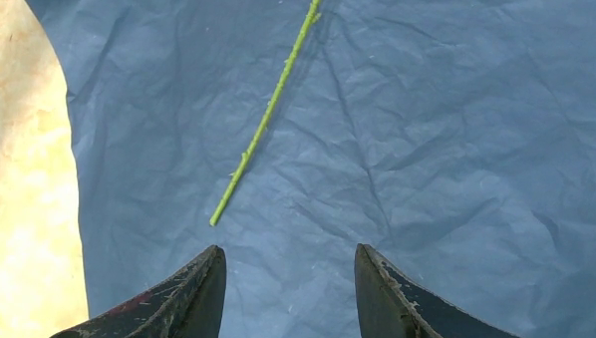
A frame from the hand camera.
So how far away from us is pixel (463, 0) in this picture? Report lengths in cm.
31.5 cm
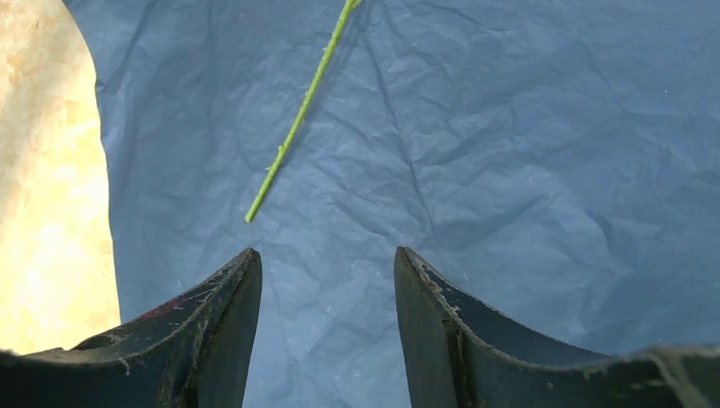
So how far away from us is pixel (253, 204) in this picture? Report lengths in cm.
33.7 cm
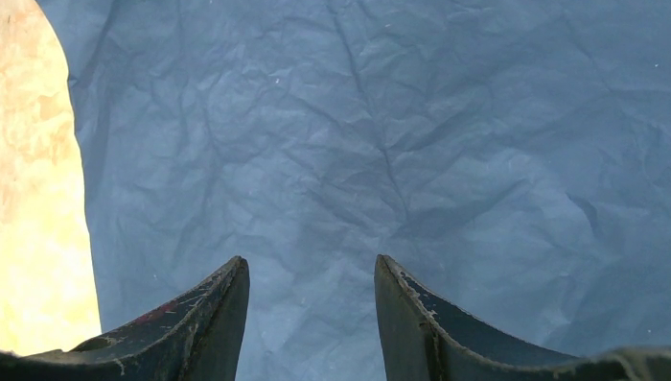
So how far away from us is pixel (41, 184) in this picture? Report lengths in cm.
38.7 cm
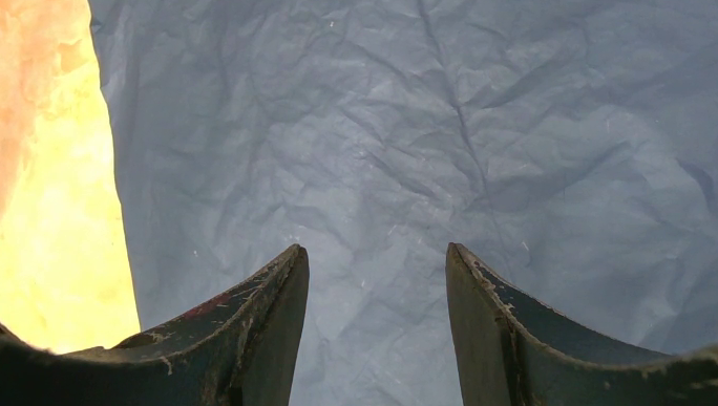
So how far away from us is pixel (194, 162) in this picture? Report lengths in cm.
32.9 cm
